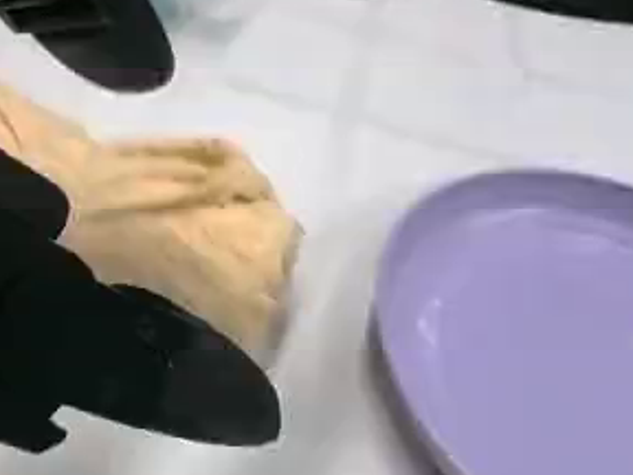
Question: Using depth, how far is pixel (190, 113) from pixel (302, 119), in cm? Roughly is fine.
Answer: about 5 cm

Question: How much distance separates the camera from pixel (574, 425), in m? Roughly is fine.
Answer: about 0.32 m

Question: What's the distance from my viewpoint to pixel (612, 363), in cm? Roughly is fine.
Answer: about 34 cm

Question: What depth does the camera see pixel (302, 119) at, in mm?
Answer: about 419 mm

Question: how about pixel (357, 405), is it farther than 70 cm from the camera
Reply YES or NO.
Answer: NO

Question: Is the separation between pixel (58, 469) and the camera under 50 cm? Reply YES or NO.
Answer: YES

